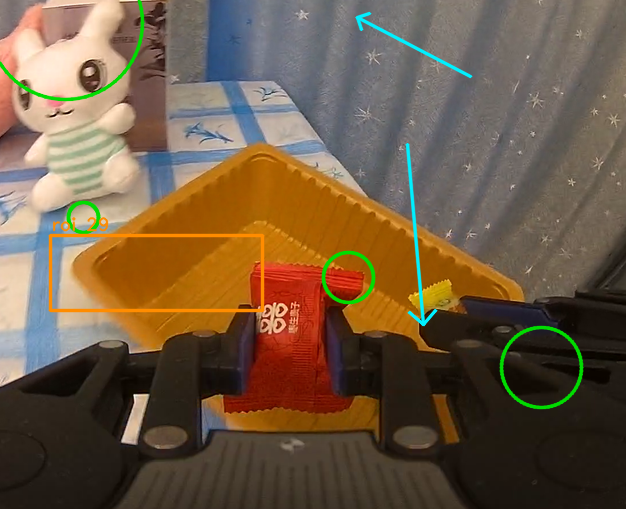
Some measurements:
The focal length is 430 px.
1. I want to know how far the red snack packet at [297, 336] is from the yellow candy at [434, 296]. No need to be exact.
10 centimeters
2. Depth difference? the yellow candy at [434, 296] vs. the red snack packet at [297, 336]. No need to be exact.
7 centimeters
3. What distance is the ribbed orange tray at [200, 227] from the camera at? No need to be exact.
34 centimeters
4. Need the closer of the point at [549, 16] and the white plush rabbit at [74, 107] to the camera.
the white plush rabbit at [74, 107]
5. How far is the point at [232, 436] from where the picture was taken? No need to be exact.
6 centimeters
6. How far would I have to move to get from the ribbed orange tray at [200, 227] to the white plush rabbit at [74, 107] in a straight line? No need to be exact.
16 centimeters
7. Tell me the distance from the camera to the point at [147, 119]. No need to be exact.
43 centimeters
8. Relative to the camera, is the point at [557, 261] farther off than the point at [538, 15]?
yes
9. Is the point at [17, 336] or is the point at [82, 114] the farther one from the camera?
the point at [82, 114]
